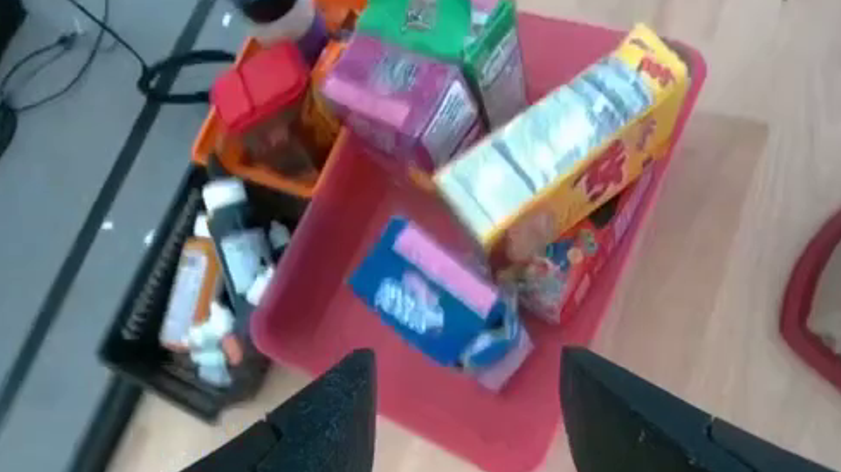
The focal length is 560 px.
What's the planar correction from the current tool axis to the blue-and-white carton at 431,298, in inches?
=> Move 0.1 inches left and 1.7 inches down.
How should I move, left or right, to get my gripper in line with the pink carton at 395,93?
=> Left, no doubt.
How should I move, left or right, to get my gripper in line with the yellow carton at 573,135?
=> Right, no doubt.
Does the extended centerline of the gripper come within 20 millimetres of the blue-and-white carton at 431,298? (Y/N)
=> N.
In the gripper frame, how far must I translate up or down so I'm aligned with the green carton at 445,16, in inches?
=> Shift 3.2 inches up.
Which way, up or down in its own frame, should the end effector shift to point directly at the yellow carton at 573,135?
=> It's up in the gripper's frame.
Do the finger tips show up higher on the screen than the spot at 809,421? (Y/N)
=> Y.
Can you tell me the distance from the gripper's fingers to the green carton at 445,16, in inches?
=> approx 9.1 inches
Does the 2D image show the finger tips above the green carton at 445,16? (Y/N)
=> N.
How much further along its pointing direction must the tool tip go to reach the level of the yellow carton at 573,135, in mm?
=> 157 millimetres.
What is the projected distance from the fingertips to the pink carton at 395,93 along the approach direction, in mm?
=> About 197 millimetres.
